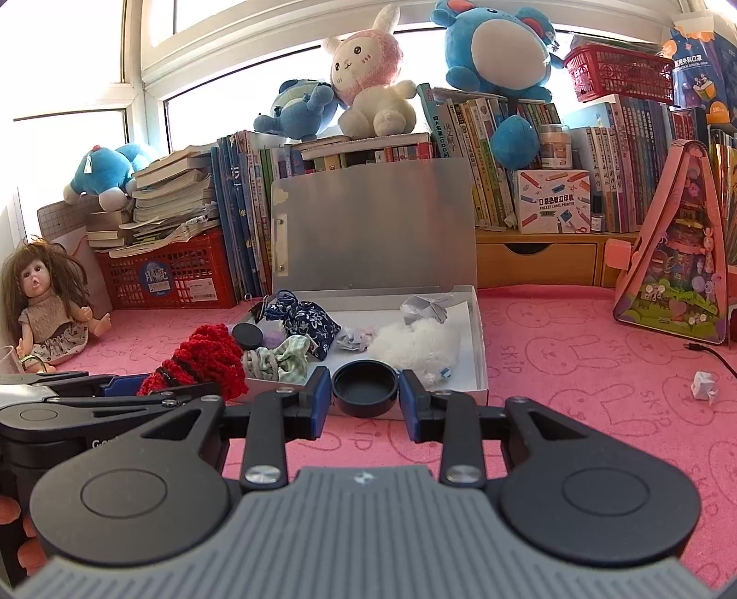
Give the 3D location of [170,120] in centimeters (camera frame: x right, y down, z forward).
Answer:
(-53.2, -47.4, 74.4)

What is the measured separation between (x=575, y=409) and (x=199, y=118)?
37.54 inches

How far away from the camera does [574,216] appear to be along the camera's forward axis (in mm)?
434

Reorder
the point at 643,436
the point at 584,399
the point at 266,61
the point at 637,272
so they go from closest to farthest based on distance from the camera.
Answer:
the point at 643,436
the point at 584,399
the point at 637,272
the point at 266,61

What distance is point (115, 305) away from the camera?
653mm

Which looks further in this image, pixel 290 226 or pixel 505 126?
pixel 290 226

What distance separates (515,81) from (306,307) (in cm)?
48.2

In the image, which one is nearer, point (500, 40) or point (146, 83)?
point (500, 40)

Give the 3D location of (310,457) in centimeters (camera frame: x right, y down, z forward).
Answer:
(-4.3, 12.9, 24.5)

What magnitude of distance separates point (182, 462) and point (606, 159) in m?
0.580

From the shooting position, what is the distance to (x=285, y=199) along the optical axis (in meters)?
0.523

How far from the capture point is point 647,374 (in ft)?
0.845

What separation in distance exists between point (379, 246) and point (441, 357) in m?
0.235

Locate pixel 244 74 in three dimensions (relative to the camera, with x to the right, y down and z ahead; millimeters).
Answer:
(-285, -520, 662)

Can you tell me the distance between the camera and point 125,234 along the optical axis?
1.835 ft

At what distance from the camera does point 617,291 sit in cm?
37.9

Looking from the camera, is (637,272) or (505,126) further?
(505,126)

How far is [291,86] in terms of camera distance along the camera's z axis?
56.2 cm

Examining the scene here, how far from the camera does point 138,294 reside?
62.6cm

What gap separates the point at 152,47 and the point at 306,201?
0.702m

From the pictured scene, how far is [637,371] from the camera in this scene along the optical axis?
0.267m

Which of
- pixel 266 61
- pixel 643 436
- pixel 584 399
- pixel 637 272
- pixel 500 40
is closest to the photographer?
pixel 643 436

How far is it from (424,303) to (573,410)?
0.205 metres
